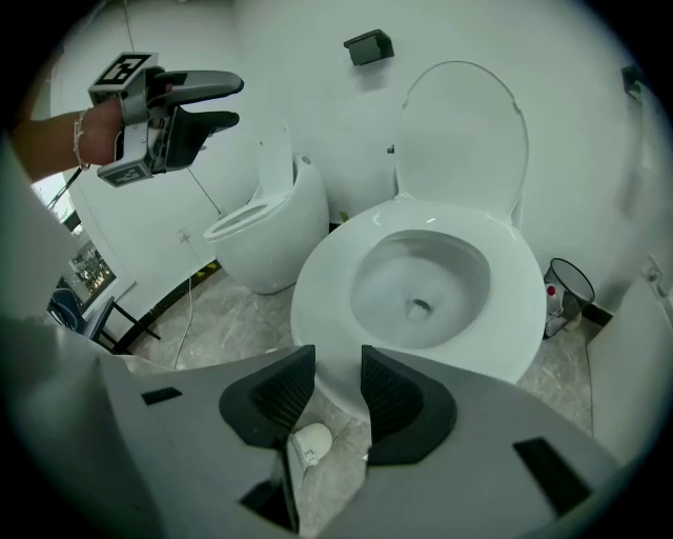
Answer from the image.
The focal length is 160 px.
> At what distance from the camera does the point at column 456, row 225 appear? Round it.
~0.31 meters
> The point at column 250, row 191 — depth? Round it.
~1.15 meters
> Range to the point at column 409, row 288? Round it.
~0.45 meters
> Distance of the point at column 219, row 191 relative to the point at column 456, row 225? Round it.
~1.44 meters
